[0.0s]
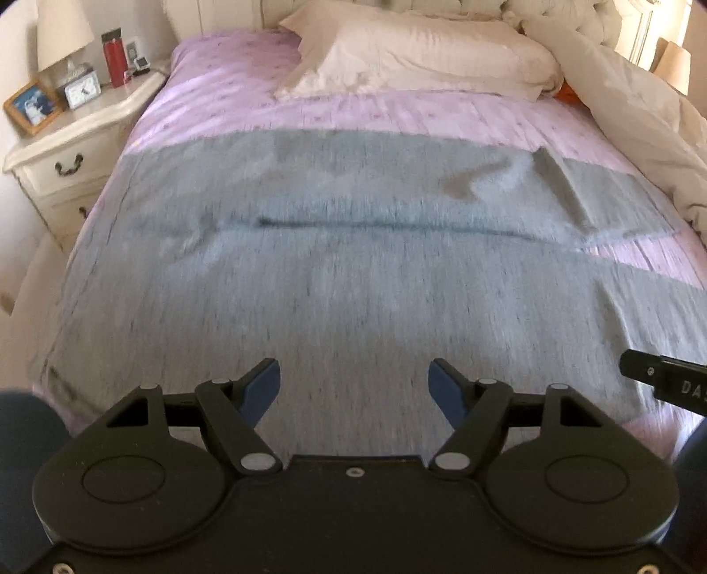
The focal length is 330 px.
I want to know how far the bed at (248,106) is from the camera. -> I'd say 17.8in.
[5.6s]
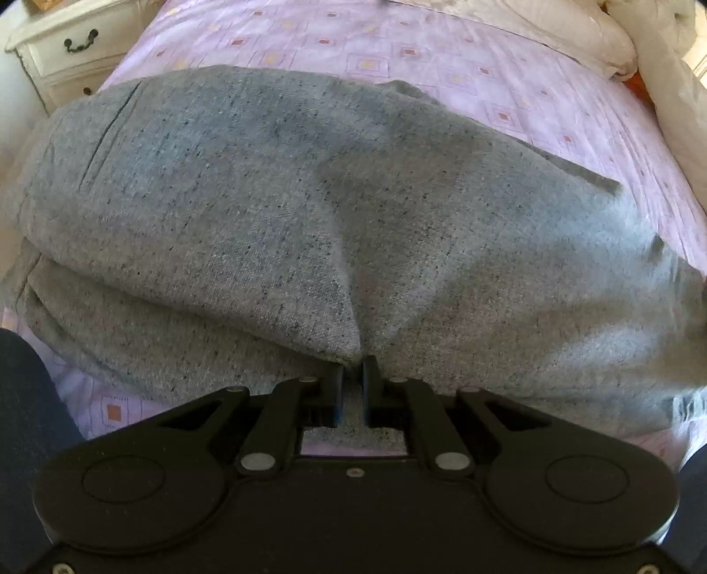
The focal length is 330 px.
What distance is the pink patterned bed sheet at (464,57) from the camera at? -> It's roughly 11.0in from the lens.
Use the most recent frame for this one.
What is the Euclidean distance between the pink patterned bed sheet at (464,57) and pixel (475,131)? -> It comes to 7.6in.
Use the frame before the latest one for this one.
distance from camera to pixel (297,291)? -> Estimated at 9.7in.
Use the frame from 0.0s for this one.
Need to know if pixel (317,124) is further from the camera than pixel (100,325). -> Yes.
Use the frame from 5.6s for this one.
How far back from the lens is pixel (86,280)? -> Estimated at 5.1in.
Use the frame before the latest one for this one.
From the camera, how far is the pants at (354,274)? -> The pants at (354,274) sits about 10.2in away.
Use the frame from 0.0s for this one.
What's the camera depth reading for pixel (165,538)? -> About 1.4in from the camera.
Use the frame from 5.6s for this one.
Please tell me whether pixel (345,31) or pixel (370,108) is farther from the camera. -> Pixel (345,31), by depth.
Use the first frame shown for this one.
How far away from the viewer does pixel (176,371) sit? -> Somewhere near 8.0in.
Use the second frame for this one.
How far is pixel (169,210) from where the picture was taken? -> Approximately 5.5in.
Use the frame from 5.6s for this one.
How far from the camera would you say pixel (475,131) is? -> Around 6.8in.
